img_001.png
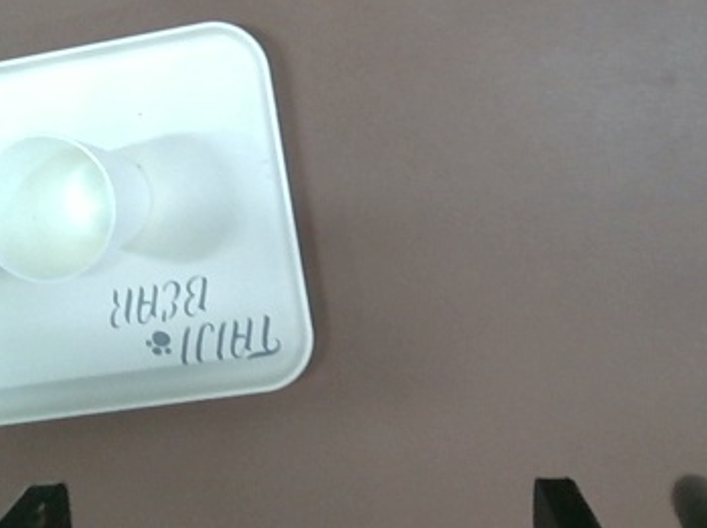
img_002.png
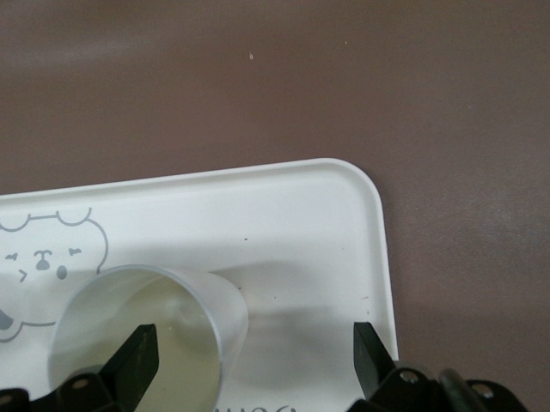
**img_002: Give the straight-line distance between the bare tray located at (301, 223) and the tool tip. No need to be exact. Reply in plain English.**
The separation between the fingertips and the bare tray located at (301, 223) measures 3 inches.

